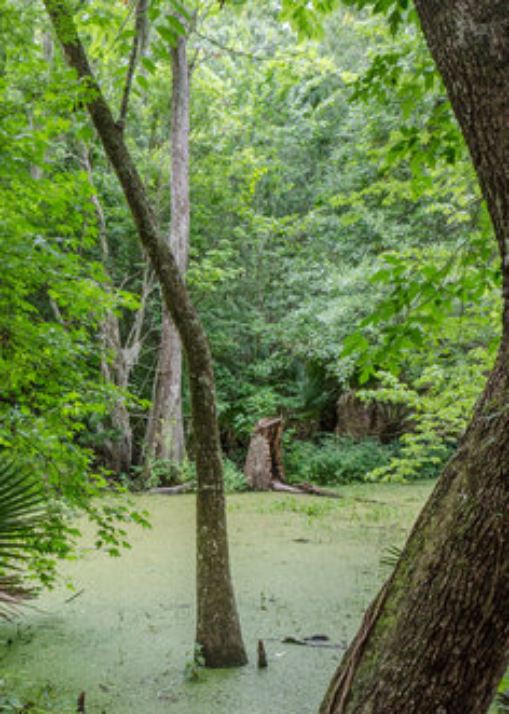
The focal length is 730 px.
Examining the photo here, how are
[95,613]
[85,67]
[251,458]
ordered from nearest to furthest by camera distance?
[85,67] < [95,613] < [251,458]

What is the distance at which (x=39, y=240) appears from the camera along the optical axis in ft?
9.30

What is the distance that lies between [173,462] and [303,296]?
3.69 m

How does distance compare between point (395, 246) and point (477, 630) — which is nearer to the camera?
point (477, 630)

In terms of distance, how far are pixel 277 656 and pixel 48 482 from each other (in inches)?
57.6

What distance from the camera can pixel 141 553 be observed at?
17.9 ft

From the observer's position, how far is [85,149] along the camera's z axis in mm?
9288

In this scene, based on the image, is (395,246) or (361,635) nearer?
(361,635)

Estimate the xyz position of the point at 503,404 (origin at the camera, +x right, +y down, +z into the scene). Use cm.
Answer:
(62, 13, 189)

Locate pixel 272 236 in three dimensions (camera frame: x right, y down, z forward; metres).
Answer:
(0.27, -1.96, 12.68)

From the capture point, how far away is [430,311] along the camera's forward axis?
101 inches

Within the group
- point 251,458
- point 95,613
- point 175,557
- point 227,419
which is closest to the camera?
point 95,613

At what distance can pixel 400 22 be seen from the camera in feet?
9.74

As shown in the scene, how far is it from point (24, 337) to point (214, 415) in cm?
94

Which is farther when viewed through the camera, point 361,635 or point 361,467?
point 361,467

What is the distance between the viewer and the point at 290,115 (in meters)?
12.8

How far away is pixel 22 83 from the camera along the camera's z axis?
358 centimetres

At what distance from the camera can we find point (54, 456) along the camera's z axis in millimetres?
3157

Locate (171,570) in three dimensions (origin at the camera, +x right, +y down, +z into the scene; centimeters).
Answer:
(-60, 154, 505)

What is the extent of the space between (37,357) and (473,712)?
2.31 metres

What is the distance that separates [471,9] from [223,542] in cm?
232

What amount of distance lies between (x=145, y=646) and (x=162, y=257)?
78.8 inches

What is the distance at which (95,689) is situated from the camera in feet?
10.3
